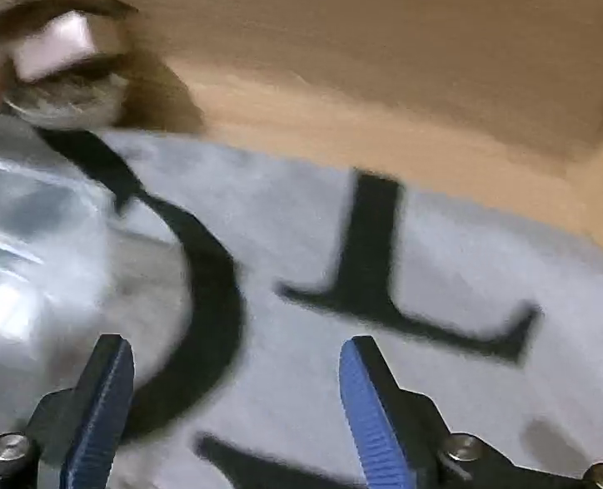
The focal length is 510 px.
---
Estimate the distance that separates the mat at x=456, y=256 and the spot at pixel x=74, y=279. 10.0 in
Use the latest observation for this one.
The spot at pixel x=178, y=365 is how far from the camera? 10.4 in
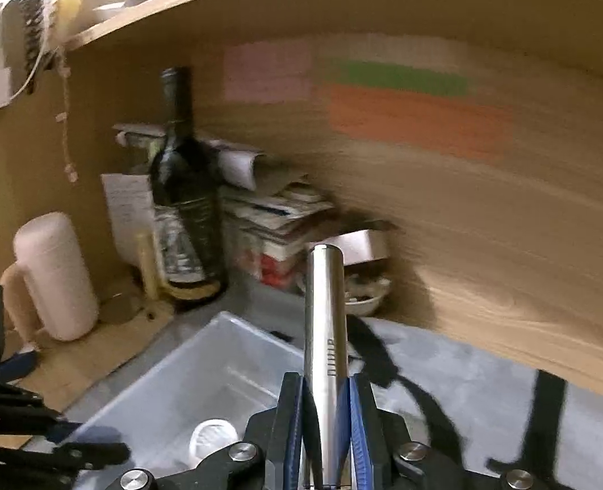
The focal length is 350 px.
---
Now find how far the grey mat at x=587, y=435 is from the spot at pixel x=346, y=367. 12.5 in
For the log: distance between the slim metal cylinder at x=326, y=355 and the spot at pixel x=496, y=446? 9.6 in
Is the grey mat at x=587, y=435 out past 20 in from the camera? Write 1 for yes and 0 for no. 0
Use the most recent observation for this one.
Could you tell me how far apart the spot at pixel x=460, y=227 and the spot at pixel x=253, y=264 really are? 9.6 in
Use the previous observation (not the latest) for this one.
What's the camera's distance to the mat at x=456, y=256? 14.0 in
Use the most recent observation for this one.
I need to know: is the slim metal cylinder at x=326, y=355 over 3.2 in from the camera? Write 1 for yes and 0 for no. 1
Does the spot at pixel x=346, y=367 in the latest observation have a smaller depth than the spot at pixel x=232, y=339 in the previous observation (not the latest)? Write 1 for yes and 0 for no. 1
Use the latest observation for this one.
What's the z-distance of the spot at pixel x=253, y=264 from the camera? 16.2 in
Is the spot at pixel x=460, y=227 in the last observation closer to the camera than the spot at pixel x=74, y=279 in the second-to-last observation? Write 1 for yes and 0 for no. 0
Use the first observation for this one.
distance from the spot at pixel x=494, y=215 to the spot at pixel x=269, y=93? 8.5 in
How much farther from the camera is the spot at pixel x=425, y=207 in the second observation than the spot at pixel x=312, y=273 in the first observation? 2.3 in
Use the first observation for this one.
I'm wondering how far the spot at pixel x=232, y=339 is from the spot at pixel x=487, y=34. 11.9 in
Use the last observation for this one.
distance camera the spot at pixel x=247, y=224 15.1 in
